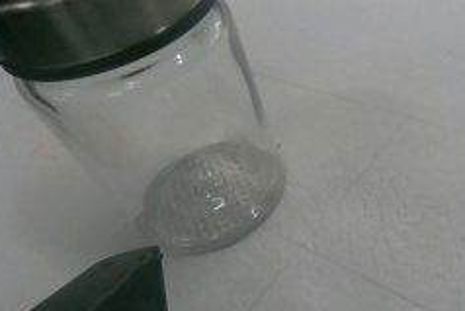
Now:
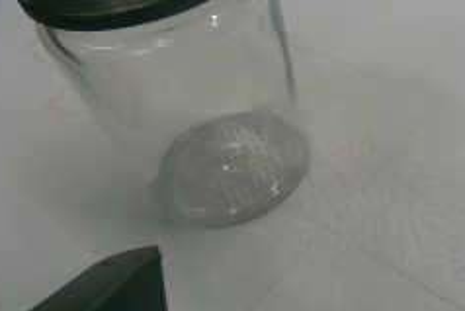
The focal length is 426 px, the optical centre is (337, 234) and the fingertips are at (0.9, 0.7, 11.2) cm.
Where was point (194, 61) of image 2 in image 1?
[164, 99]
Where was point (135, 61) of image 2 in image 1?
[109, 104]
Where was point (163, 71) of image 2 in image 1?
[136, 111]
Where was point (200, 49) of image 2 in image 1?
[168, 87]
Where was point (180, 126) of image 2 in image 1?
[160, 161]
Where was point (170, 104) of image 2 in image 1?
[148, 142]
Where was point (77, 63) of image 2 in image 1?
[54, 111]
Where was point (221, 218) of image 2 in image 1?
[203, 244]
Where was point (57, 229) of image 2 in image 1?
[47, 268]
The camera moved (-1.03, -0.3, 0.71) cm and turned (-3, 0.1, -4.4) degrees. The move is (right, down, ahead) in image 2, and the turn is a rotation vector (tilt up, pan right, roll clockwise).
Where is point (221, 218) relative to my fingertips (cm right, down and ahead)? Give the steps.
Same point in image 1: (203, 244)
Lens distortion: small, but the point shifts too little to triangulate reliably
Depth: about 18.4 cm
Right of the camera = (x - centre x) * depth / focal length = (221 - 337) * 18.4 / 426 = -5.0 cm
Down from the camera = (y - centre y) * depth / focal length = (218 - 234) * 18.4 / 426 = -0.7 cm
Offset = (right, down, depth) - fingertips = (-5.0, -0.7, 18.4) - (0.9, 0.7, 11.2) = (-5.9, -1.4, 7.2) cm
Would the fingertips close on that exact spot? no
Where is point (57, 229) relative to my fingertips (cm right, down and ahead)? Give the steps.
Same point in image 1: (47, 268)
Lens distortion: small
With the camera's turn undone = (47, 268) rotated by (3, -0.1, 4.4) degrees = (45, 223)
Parallax in x = 45 - 57 = -12 px
Pixels from centre = 45 - 337 = -292 px
Depth = (focal length * move right - pixels from centre * move ahead) / parallax = (426 * (-1.03) - (-292) * 0.71) / (-12) = (-438.78 - (-207.32)) / (-12) = -231.46 / (-12) = 19.3 cm
Right of the camera = (x - centre x) * depth / focal length = (57 - 337) * 19.3 / 426 = -12.7 cm
Down from the camera = (y - centre y) * depth / focal length = (229 - 234) * 19.3 / 426 = -0.2 cm
Offset = (right, down, depth) - fingertips = (-12.7, -0.2, 19.3) - (0.9, 0.7, 11.2) = (-13.6, -0.9, 8.1) cm
Would the fingertips close on that exact spot? no
